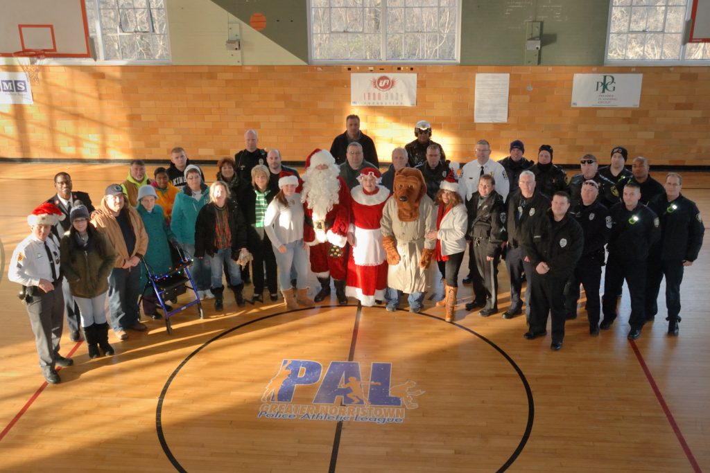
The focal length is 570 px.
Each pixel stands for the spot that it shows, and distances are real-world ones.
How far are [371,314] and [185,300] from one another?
230 cm

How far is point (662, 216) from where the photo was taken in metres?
5.65

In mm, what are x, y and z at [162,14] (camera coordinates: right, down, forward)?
(-4466, -5150, 13195)

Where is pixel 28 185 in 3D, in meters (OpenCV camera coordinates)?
(-7.17, -1.11, 12.50)

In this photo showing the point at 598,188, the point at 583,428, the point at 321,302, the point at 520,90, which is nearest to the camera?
the point at 583,428

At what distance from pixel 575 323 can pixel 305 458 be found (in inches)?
138

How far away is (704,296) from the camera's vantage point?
272 inches

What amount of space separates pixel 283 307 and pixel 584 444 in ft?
11.7

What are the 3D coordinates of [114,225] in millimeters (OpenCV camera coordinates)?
(-2364, -109, 5578)

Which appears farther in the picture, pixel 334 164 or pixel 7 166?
pixel 7 166

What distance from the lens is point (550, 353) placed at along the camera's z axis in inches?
220

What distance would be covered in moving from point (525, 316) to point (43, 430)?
4.81 meters

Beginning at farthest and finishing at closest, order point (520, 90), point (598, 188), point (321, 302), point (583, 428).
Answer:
point (520, 90), point (321, 302), point (598, 188), point (583, 428)

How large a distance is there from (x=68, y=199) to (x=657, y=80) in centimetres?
1222

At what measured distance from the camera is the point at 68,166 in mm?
14344

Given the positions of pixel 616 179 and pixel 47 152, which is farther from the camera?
pixel 47 152

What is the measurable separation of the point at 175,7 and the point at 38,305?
32.8 feet

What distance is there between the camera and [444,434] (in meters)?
4.44

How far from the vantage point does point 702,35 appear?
12.2 m

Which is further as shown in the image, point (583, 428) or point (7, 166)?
point (7, 166)

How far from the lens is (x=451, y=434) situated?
4.44m

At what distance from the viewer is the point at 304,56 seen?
13.1 m

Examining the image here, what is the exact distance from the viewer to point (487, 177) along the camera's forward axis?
5910mm
